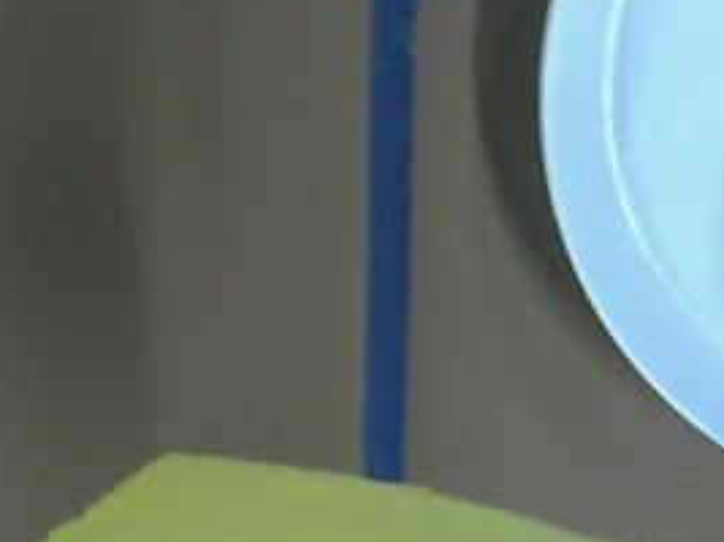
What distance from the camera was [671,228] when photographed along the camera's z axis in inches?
10.93

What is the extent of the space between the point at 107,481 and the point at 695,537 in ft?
0.464

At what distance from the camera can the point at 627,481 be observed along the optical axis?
0.295 m

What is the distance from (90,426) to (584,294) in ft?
0.405

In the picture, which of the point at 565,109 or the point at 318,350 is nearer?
the point at 565,109

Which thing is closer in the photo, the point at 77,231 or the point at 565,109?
the point at 565,109

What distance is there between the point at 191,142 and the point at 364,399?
7.3 cm

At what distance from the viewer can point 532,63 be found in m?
0.278

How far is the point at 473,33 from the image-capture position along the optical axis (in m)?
0.277

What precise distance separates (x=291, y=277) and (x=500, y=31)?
7.2 cm

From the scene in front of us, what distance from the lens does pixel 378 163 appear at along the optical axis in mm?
286

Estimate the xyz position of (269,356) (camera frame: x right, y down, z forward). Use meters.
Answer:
(-0.022, 0.020, 0.299)

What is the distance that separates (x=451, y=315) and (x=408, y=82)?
0.176 ft

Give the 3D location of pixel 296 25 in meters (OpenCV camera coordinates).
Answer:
(-0.015, -0.054, 0.281)

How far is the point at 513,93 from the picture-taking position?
27.9cm

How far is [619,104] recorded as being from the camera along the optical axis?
27.1 centimetres

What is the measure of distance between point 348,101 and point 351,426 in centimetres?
7.7

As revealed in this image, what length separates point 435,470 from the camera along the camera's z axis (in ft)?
0.984

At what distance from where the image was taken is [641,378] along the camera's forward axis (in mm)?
290

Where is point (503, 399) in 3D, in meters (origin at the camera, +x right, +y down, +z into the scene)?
(0.032, 0.030, 0.294)
